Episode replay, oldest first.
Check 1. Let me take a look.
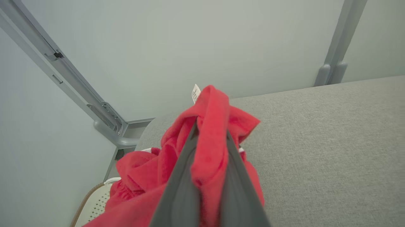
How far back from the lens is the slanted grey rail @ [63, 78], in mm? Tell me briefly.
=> The camera is 507 millimetres from the slanted grey rail @ [63, 78].
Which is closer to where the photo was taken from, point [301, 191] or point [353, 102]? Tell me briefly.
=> Point [301, 191], by the look of it.
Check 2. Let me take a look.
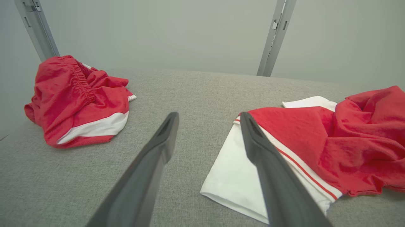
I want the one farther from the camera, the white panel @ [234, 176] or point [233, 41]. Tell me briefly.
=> The more distant is point [233, 41].
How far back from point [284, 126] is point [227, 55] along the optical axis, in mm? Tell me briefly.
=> Point [227, 55] sits 484 millimetres further back.
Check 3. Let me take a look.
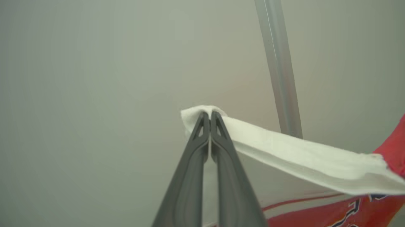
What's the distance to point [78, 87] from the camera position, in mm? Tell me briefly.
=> I'd say 374 millimetres.
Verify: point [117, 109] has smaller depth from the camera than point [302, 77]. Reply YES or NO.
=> YES
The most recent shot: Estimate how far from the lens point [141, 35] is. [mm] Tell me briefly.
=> Point [141, 35] sits about 384 millimetres away.
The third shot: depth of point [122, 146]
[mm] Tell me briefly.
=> Its depth is about 412 millimetres.
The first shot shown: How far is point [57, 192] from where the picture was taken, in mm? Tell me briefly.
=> The camera is 439 millimetres from point [57, 192].
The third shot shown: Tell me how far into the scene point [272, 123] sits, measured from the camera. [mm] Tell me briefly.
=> Approximately 476 millimetres.
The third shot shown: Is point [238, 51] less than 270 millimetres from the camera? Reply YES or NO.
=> NO
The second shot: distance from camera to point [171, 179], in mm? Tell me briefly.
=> It's about 183 millimetres away.
